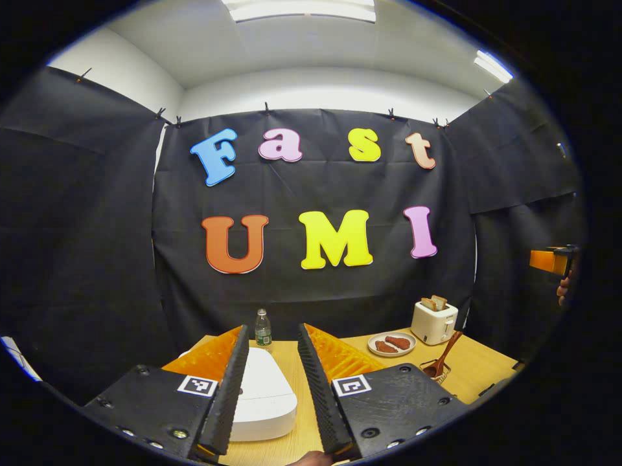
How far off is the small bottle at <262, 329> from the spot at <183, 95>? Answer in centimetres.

244.4 centimetres.

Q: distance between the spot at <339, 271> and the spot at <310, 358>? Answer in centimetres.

87.0 centimetres.

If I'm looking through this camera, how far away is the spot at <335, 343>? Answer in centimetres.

10.8 centimetres.

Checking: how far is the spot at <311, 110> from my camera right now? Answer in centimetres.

101.7 centimetres.

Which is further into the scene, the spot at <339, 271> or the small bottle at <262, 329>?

The spot at <339, 271>.

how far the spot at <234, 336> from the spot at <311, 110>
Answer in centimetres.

127.4 centimetres.

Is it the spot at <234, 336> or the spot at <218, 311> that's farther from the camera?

The spot at <218, 311>.

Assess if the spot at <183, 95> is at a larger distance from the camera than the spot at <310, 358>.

Yep.

